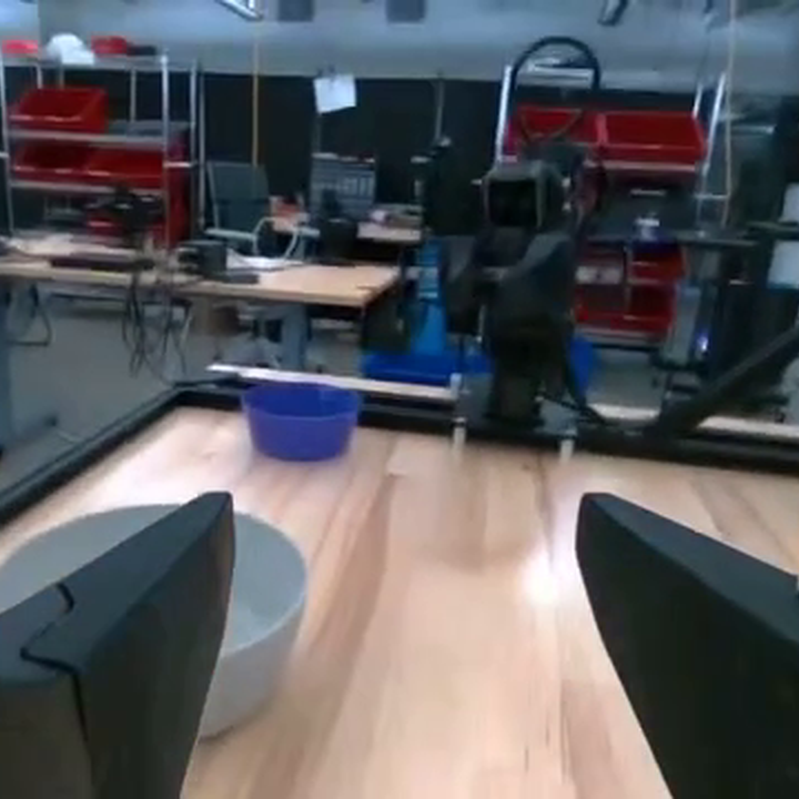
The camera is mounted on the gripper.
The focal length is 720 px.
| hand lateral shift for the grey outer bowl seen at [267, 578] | 57 mm to the left |
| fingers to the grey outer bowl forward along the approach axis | 266 mm |
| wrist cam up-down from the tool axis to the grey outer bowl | 183 mm down |
